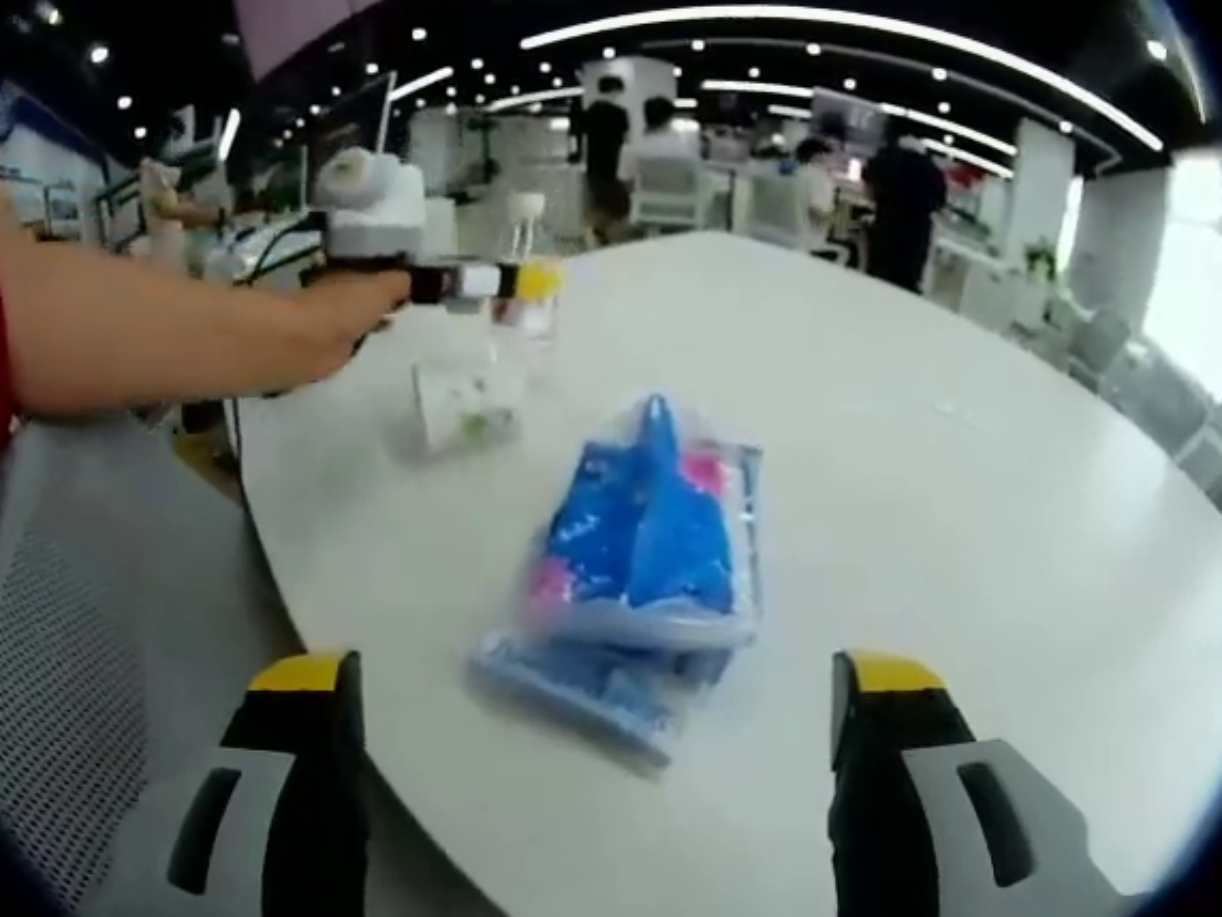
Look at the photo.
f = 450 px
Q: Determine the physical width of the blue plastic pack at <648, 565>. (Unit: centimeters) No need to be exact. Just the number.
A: 11
